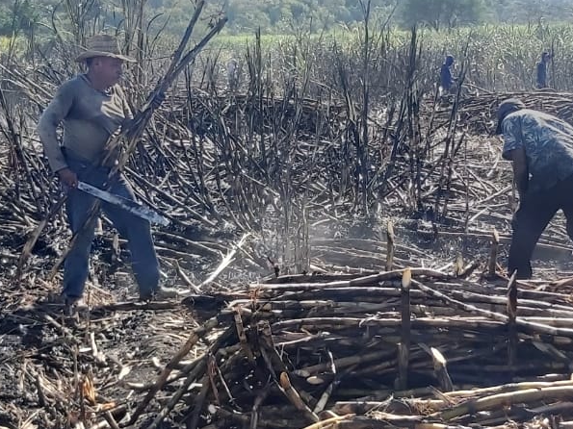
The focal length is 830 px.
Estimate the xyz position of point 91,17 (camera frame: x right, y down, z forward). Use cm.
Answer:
(-167, -169, 733)

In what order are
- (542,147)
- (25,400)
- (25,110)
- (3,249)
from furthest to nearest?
(25,110)
(3,249)
(542,147)
(25,400)

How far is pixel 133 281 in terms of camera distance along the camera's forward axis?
19.8 ft

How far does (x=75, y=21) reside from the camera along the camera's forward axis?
6239 mm

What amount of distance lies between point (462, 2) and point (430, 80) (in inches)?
1858

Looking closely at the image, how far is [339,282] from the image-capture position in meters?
3.64

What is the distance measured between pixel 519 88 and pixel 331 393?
14.3 metres

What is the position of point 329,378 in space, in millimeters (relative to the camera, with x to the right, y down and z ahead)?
(185, 699, 3501)

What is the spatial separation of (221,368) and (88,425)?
639mm

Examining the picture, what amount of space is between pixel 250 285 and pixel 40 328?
5.22 ft

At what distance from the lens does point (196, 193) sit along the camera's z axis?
23.0 ft

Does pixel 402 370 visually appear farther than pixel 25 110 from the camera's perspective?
No

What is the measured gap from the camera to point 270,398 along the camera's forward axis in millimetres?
3564

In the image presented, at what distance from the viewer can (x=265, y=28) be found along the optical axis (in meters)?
49.0

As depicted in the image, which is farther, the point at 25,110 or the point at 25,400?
the point at 25,110

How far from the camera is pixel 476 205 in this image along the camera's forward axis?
7711mm

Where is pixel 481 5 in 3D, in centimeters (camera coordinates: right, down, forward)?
(1353, -1443, 5807)

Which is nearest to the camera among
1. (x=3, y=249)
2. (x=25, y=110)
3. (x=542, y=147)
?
(x=542, y=147)

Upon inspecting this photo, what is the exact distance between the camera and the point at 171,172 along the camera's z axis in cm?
730

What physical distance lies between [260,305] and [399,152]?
14.9ft

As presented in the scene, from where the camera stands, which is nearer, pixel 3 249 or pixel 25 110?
pixel 3 249

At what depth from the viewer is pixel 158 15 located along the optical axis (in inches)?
243

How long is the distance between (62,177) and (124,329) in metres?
1.01
